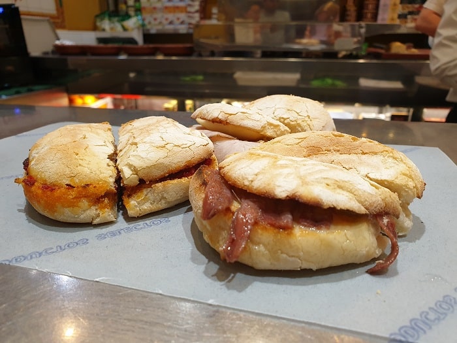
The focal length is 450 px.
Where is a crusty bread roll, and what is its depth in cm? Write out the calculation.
Location: (293, 213)
Edges: (189, 198), (393, 229)
Apparent size = sqrt((393 - 189)**2 + (229 - 198)**2) = 206 px
Actual size ~ 10.9 cm
Distance from the camera = focal length * actual size / apparent size = 450 * 10.9 / 206 = 23.8 cm
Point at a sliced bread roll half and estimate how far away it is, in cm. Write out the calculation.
Location: (73, 174)
Edges: (60, 220), (87, 123)
Apparent size = sqrt((87 - 60)**2 + (220 - 123)**2) = 101 px
Actual size ~ 6.4 cm
Distance from the camera = focal length * actual size / apparent size = 450 * 6.4 / 101 = 28.5 cm
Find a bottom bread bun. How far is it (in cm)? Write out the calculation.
Location: (283, 242)
Edges: (193, 211), (395, 252)
Apparent size = sqrt((395 - 193)**2 + (252 - 211)**2) = 206 px
Actual size ~ 10.8 cm
Distance from the camera = focal length * actual size / apparent size = 450 * 10.8 / 206 = 23.6 cm
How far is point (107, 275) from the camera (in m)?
0.233
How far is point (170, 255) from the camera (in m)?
0.252
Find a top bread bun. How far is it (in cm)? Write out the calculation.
Location: (307, 183)
Edges: (220, 163), (398, 202)
Apparent size = sqrt((398 - 220)**2 + (202 - 163)**2) = 182 px
Actual size ~ 9.7 cm
Distance from the camera = focal length * actual size / apparent size = 450 * 9.7 / 182 = 24.0 cm
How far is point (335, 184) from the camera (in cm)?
23.6
